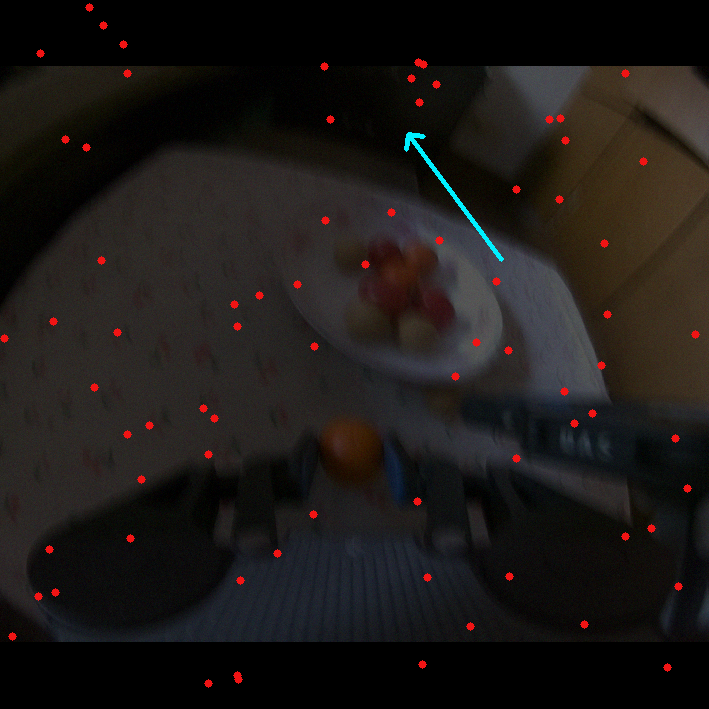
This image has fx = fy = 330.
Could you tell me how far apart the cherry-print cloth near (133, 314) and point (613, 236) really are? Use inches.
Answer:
41.8in
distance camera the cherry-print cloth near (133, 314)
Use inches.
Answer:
7.1in
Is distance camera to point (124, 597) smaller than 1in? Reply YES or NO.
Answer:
NO
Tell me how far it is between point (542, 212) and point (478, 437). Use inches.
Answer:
46.2in
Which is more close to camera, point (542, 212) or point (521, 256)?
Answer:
Point (521, 256)
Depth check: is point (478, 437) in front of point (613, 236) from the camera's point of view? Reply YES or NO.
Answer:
YES
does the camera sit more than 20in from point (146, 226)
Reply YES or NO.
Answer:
NO
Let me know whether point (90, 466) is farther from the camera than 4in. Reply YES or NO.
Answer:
YES
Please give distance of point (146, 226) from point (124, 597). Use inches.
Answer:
10.9in
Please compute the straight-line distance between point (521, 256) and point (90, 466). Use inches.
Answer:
19.8in
